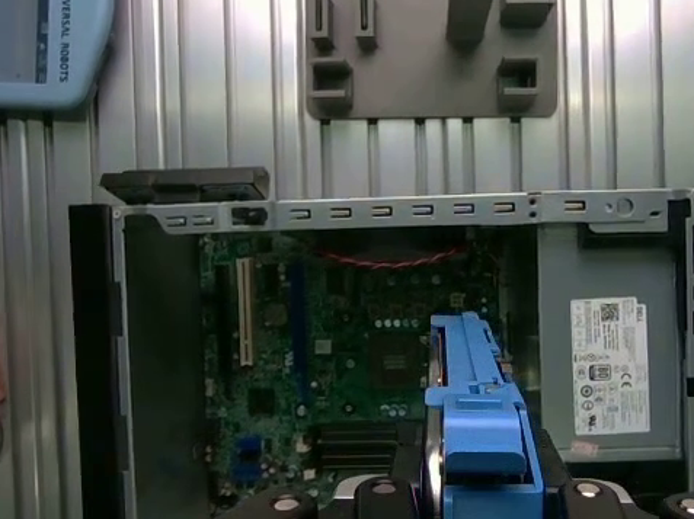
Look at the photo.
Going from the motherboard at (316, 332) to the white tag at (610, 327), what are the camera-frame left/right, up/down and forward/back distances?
right 194 mm / up 29 mm / back 144 mm
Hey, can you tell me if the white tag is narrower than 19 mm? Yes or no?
no
